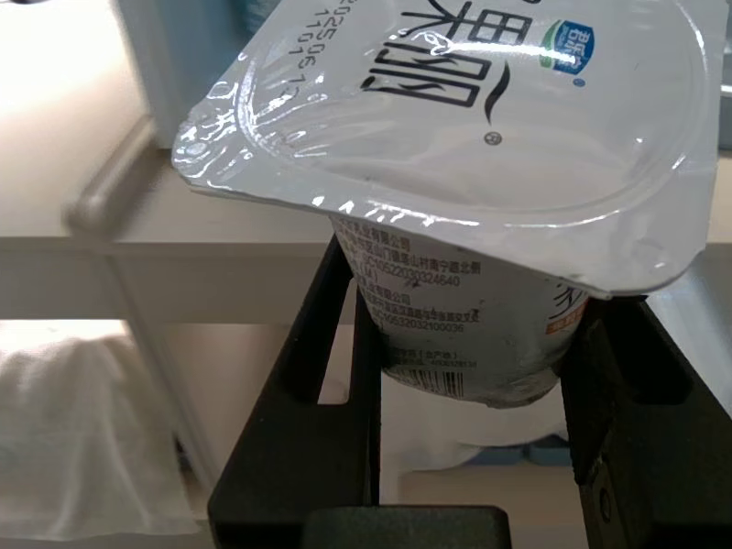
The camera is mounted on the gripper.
Please tell me the depth of the spot at [159, 435] as seen from the camera. Answer: The depth at the spot at [159, 435] is 0.814 m.
Please tell me the depth of the spot at [44, 242] as seen from the camera. Answer: The depth at the spot at [44, 242] is 0.479 m.
Please tell me the depth of the spot at [56, 510] as seen from the camera. Answer: The depth at the spot at [56, 510] is 0.826 m.
Please tell me the depth of the spot at [428, 421] as seen from the camera. Answer: The depth at the spot at [428, 421] is 0.756 m.
